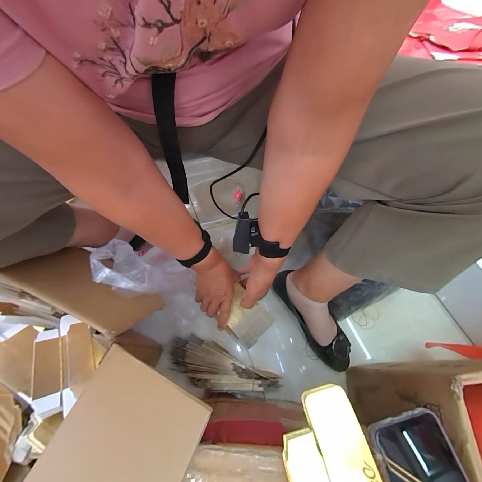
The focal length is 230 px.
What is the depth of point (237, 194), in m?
0.73
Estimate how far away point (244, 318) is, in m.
0.51
